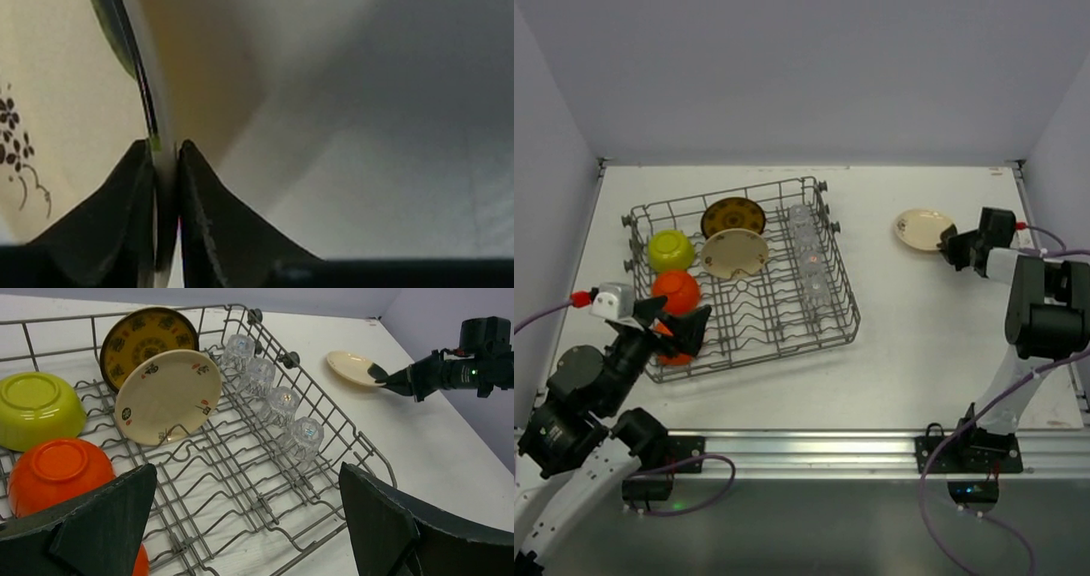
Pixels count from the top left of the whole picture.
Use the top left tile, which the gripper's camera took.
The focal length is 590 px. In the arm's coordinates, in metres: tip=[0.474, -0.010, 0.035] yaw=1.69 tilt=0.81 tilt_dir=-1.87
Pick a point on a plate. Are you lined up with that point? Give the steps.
Plate: pixel (17, 33)
Spot straight below the gripper: (205, 108)
Error right in the picture ≈ -0.078 m
Error up in the picture ≈ -0.005 m, after correcting for the viewing angle (in raw pixels, the point is above the landing spot)
Picture right, in the arm's axes = (cos(yaw), sin(yaw)) = (cos(1.69), sin(1.69)) = (-0.119, 0.993)
Picture up, in the arm's axes = (-sin(yaw), cos(yaw)) = (-0.993, -0.119)
Move = error right × picture right + error up × picture up = -0.078 × (-0.119, 0.993) + (-0.005) × (-0.993, -0.119) = (0.014, -0.077) m
Goal = tip + move = (0.474, -0.010) + (0.014, -0.077) = (0.488, -0.087) m
Distance to move = √(0.014² + (-0.077)²) = 0.078 m
Lined up (within 0.02 m)? 0.078 ≥ 0.02, so no
